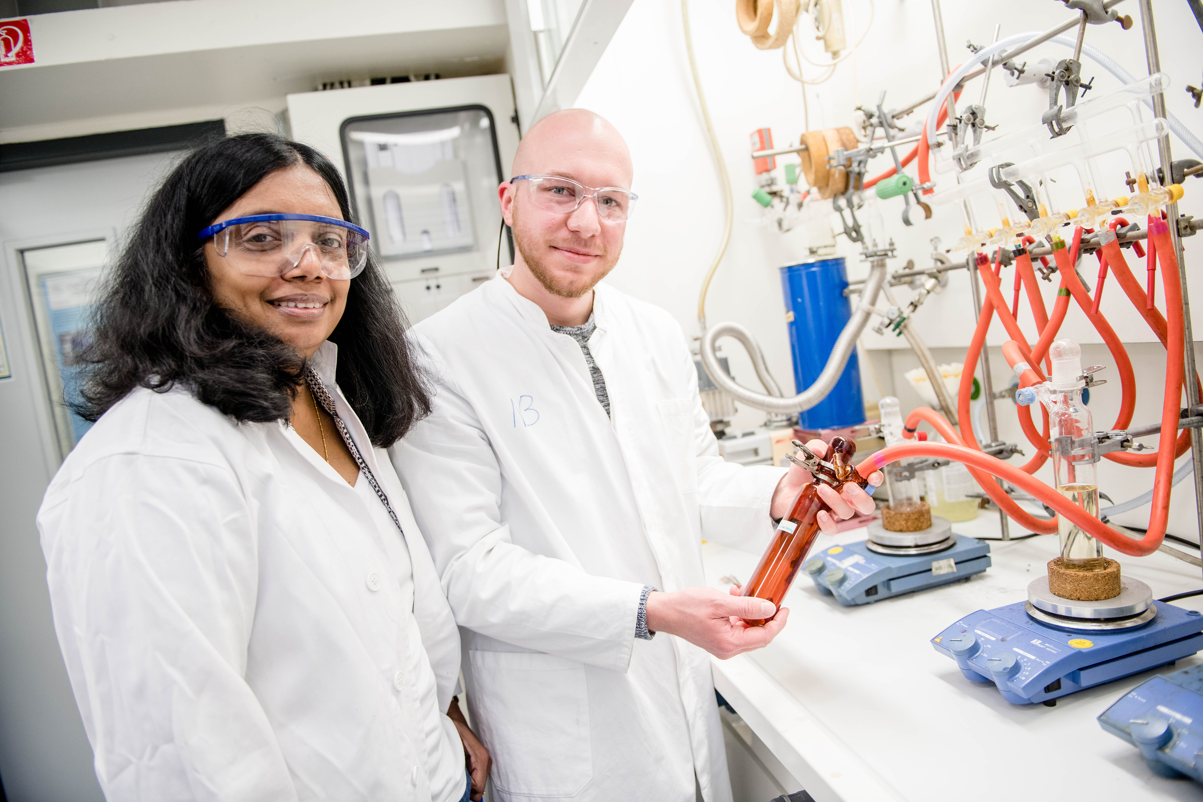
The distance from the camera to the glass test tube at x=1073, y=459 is 833 mm.
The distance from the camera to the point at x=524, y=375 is 964 mm.
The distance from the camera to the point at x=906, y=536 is 1027 mm.
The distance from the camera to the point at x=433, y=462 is 898 mm.
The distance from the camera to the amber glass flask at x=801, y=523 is 840 mm.
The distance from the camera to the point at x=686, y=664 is 968 mm.
